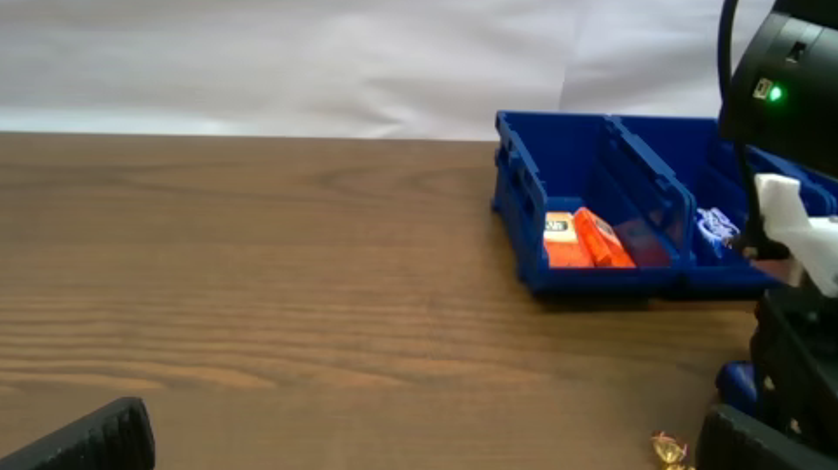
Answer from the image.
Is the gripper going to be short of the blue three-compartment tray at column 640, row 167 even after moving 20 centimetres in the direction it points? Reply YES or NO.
YES

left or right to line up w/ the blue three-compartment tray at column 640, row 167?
Right, judging by the image.

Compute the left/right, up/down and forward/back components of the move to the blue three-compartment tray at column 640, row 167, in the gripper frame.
It's 14.7 centimetres to the right, 7.1 centimetres down and 33.3 centimetres forward in the gripper's frame.

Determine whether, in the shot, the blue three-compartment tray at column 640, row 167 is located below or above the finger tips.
The blue three-compartment tray at column 640, row 167 appears above the finger tips in the shot.

